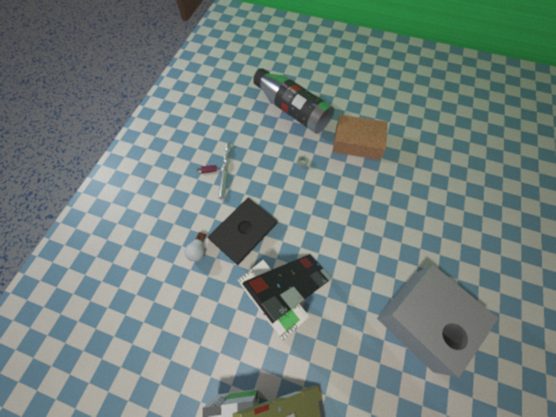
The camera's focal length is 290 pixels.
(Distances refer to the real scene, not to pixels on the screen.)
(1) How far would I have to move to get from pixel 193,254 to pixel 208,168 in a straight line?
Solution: around 0.139 m
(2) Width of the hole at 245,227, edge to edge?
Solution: around 0.020 m
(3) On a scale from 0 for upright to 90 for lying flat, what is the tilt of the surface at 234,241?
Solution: around 90°
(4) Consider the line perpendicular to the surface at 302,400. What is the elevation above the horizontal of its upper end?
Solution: around 41°
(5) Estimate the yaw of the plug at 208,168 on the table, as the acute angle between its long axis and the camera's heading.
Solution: around 83°
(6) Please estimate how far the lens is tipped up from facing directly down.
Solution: around 25°
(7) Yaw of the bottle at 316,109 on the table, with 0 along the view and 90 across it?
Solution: around 46°
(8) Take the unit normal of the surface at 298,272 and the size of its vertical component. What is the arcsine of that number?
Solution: around 37°
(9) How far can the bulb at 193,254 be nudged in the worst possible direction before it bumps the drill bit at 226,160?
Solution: around 0.059 m
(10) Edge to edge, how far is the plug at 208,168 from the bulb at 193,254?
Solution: around 0.100 m
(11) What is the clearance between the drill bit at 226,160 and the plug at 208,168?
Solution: around 0.009 m
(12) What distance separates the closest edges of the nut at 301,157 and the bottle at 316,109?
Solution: around 0.042 m
